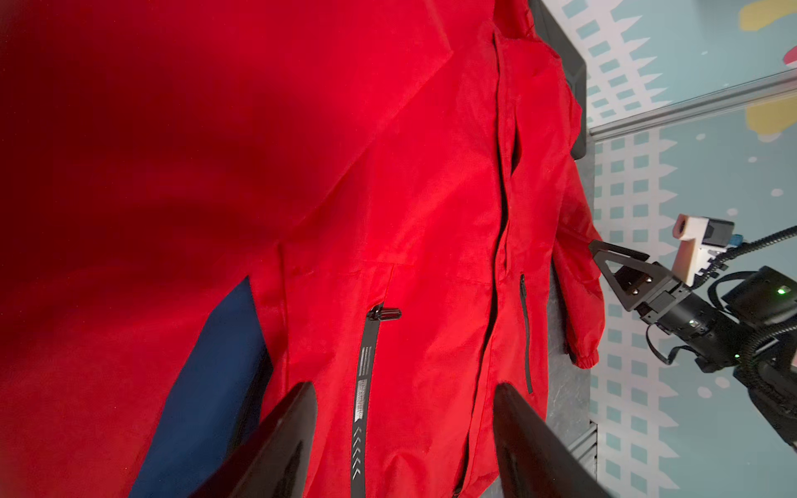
Relative to my fingers, the black zipper @ 529,348 is on my right.
The depth of the black zipper @ 529,348 is 44.5 centimeters.
